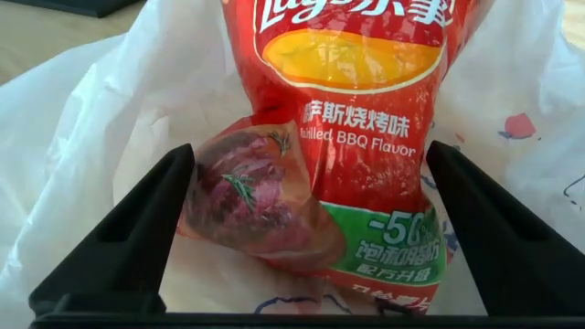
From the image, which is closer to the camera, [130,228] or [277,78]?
[130,228]

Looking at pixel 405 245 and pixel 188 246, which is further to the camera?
pixel 188 246

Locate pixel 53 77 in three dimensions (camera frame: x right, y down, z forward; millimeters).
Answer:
(-103, -37, 129)

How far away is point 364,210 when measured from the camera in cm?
9.9

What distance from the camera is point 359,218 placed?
0.327 feet

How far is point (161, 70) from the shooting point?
0.133 meters

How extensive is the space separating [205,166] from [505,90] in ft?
0.639

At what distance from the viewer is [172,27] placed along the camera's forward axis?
135 mm

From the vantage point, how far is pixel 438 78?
10.1cm

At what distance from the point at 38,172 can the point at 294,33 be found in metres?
0.104

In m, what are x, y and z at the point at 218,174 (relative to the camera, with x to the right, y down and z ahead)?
(-0.030, 0.004, 0.121)

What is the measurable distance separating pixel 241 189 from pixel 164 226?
0.102ft

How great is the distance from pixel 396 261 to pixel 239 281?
0.074 m

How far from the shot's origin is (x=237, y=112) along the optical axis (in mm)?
226

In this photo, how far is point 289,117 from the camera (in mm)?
118

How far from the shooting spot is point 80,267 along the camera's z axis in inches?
2.58

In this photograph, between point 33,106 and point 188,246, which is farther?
point 188,246

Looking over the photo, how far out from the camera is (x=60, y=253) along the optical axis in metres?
0.097

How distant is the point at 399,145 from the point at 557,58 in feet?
0.481

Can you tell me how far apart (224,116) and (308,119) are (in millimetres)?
128

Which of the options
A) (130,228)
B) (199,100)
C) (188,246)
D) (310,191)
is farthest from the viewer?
(199,100)

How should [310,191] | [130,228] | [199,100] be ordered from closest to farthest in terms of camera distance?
[130,228] → [310,191] → [199,100]

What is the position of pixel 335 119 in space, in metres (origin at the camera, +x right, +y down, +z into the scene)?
(0.014, -0.014, 0.098)
